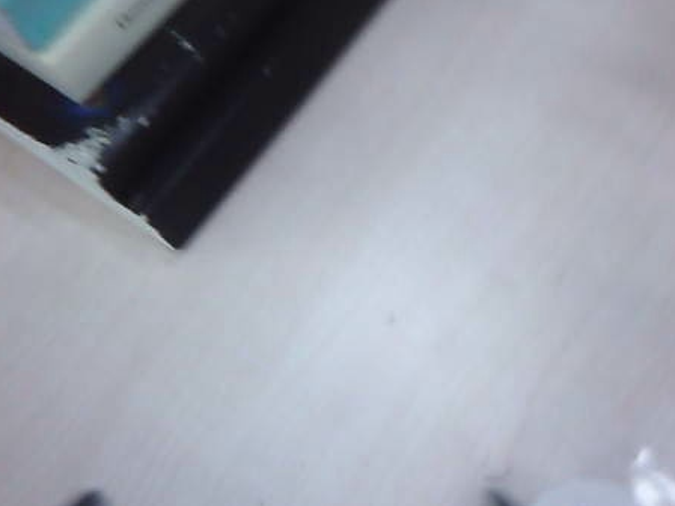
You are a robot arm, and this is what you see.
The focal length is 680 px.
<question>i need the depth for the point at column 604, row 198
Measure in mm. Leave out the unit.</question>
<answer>242</answer>
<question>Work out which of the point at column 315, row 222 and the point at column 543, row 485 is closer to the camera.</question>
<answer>point at column 543, row 485</answer>
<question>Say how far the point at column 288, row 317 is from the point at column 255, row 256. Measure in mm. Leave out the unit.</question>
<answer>28</answer>
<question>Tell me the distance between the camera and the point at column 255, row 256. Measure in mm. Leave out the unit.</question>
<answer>259</answer>
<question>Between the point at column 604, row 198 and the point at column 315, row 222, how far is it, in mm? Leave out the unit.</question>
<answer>106</answer>
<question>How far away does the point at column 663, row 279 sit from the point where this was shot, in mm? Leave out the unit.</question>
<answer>228</answer>
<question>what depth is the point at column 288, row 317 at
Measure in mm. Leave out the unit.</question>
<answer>247</answer>
